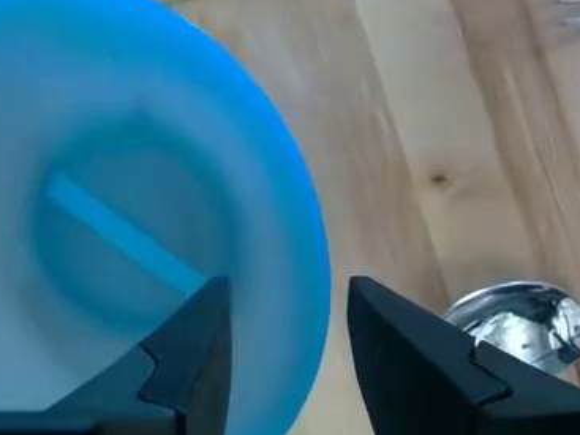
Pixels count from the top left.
How much is the distance from the spoon at pixel [539, 328] to pixel [76, 147]? Tell me briefly.

They're about 190 mm apart.

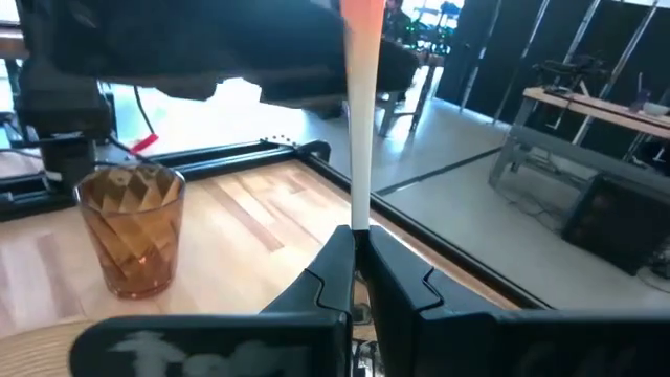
How much is the distance from pixel [82, 211] to pixel [171, 264]? Tell me briefly.

They're about 96 mm apart.

